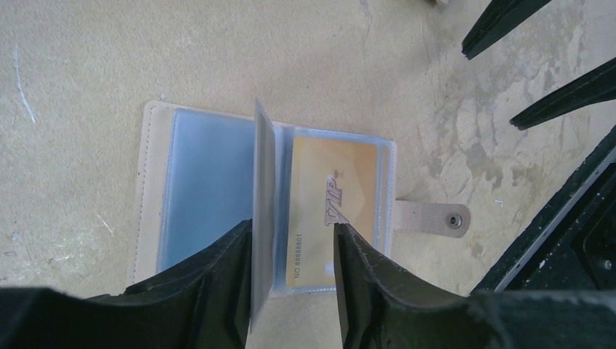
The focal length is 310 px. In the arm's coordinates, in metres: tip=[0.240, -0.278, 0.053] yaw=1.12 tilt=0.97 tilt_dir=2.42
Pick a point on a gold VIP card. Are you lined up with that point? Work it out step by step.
Gold VIP card: pixel (334, 165)
Going straight down, the gripper lands at: (276, 222)
Offset right in the picture ≈ 0.034 m
Offset up in the picture ≈ 0.034 m
Picture right, in the arm's axes = (cos(yaw), sin(yaw)) = (cos(1.12), sin(1.12)) = (0.436, 0.900)
Picture up, in the arm's axes = (-sin(yaw), cos(yaw)) = (-0.900, 0.436)
Move = offset right × picture right + offset up × picture up = 0.034 × (0.436, 0.900) + 0.034 × (-0.900, 0.436) = (-0.016, 0.045) m
Goal = tip + move = (0.240, -0.278) + (-0.016, 0.045) = (0.224, -0.233) m
Distance to move = √((-0.016)² + 0.045²) = 0.048 m
Lined up (within 0.02 m)? 0.048 ≥ 0.02, so no
